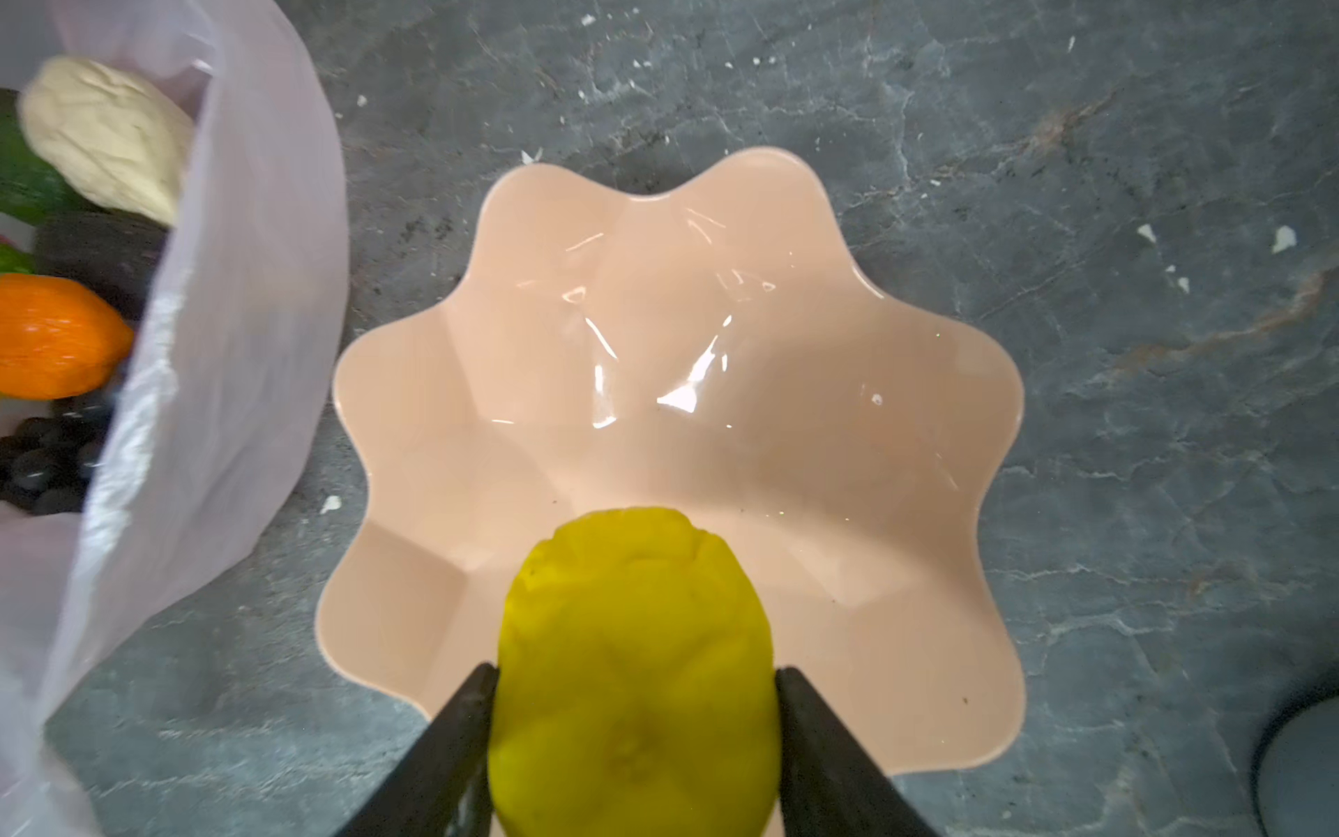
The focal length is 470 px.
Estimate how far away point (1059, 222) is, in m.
0.206
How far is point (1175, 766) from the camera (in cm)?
18.7
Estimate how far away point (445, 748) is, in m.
0.070
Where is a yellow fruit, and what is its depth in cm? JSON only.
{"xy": [634, 745], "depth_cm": 7.5}
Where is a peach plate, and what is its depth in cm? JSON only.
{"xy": [667, 350], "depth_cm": 22.2}
